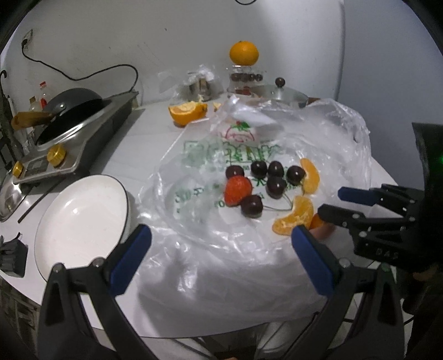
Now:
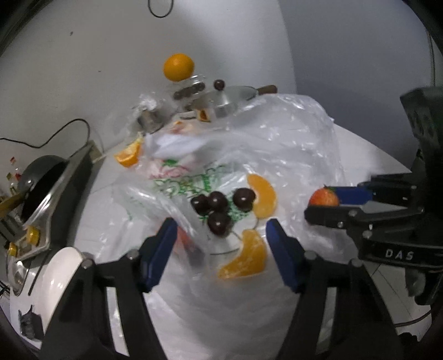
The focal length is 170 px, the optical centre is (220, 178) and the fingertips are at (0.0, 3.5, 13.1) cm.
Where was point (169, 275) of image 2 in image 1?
[215, 221]
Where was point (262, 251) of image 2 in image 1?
[313, 213]
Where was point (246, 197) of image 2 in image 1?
[299, 172]
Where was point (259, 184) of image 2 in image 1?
[309, 167]
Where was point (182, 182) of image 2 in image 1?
[239, 148]
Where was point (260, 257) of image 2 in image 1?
[313, 216]
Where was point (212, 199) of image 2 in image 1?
[273, 167]
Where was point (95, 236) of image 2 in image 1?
[133, 174]
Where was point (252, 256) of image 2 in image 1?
[308, 212]
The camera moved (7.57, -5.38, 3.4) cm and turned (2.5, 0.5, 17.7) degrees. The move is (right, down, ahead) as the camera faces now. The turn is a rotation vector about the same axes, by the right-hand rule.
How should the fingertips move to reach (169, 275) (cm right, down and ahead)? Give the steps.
Match in image 1: (215, 221)
Lens distortion: too large to triangulate
Depth by eye: about 16.0 cm
Right of the camera: about -5.7 cm
Down from the camera: about 10.8 cm
From the fingertips = (right, down, depth) - fingertips = (-5.7, 10.8, 16.0) - (0.0, 3.5, 13.1) = (-5.7, 7.3, 2.9) cm
Between the fingers? no
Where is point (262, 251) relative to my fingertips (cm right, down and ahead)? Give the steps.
Match in image 1: (313, 213)
Lens distortion: too large to triangulate
Depth by eye: about 14.0 cm
Right of the camera: about 3.8 cm
Down from the camera: about 6.6 cm
From the fingertips = (right, down, depth) - fingertips = (3.8, 6.6, 14.0) - (0.0, 3.5, 13.1) = (3.8, 3.1, 0.9) cm
Between the fingers? no
